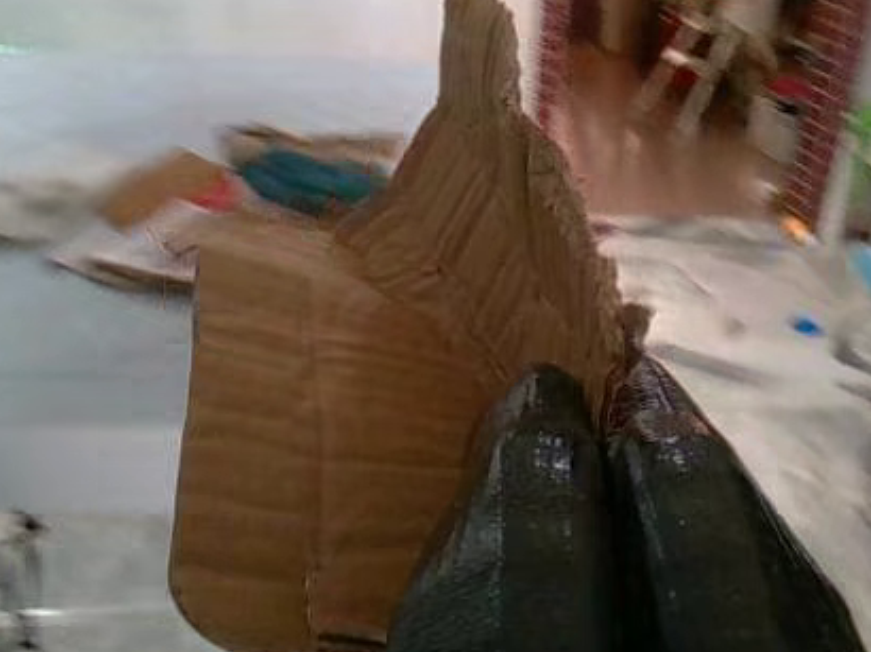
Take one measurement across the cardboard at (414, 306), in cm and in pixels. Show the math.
Real span ≈ 8.0 cm
Endpoints: (170, 572), (557, 152)
Span in pixels = √((557 - 170)² + (572 - 152)²) = 571 px
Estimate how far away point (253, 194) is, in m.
0.509
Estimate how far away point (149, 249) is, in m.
0.448
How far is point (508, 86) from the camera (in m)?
0.138
